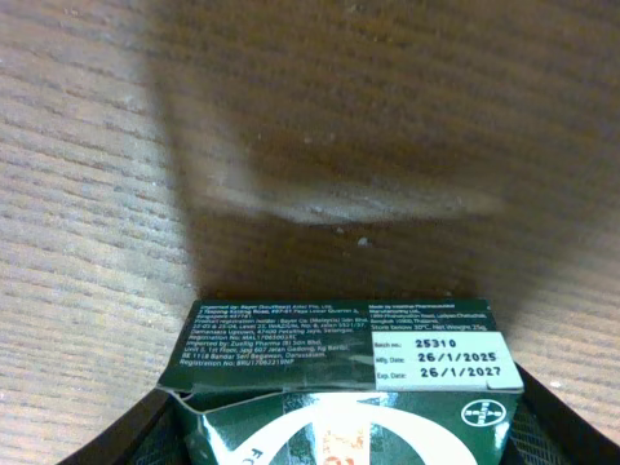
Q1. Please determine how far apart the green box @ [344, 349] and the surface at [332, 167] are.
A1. approximately 1.3 inches

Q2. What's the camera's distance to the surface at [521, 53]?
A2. approximately 2.6 inches

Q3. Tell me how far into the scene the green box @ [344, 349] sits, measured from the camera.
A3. approximately 3.0 inches

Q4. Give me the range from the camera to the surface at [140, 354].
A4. approximately 4.1 inches

